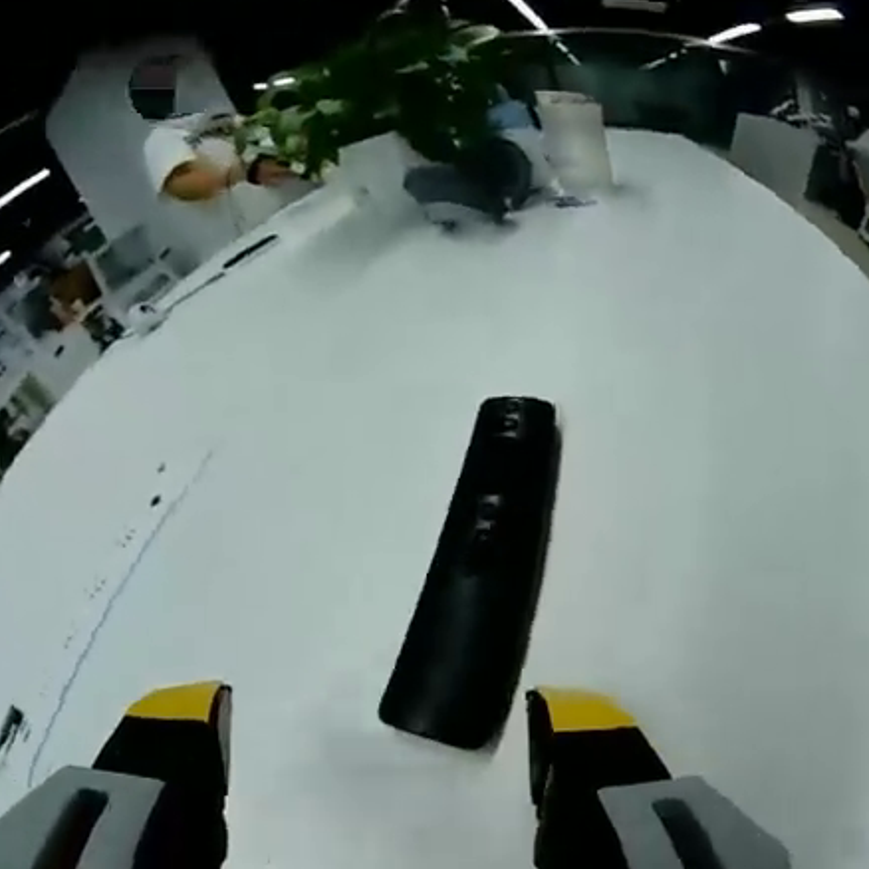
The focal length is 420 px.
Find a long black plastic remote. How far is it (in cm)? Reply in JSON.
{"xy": [477, 568], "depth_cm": 14.7}
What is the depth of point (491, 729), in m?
0.117
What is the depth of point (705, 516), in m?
0.135
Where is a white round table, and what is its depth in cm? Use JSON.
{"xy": [721, 368], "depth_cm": 17.5}
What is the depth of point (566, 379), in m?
0.209
